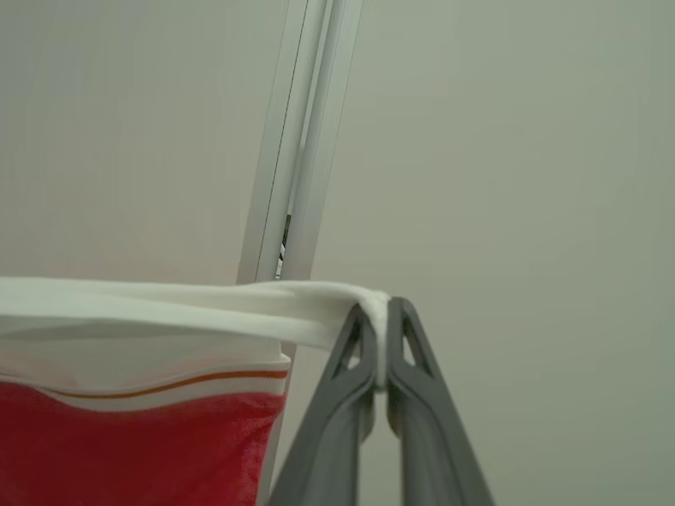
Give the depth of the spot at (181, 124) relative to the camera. Close to 0.416 metres.
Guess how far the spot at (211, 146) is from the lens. 0.414 metres from the camera.
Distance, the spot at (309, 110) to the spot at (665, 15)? Around 0.351 metres.
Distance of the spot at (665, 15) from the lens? 0.363 metres or so.
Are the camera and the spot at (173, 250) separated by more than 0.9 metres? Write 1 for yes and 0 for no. 0
